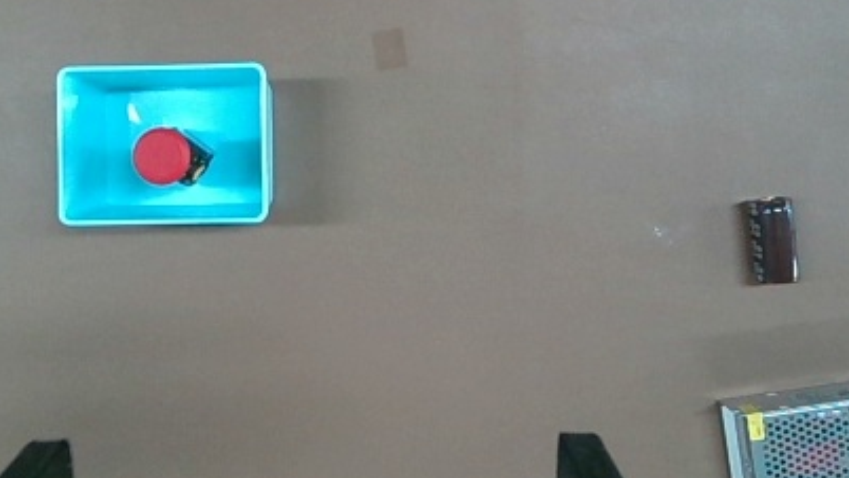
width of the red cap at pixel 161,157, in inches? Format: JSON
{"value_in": 1.5}
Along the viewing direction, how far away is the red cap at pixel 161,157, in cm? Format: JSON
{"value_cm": 54.6}
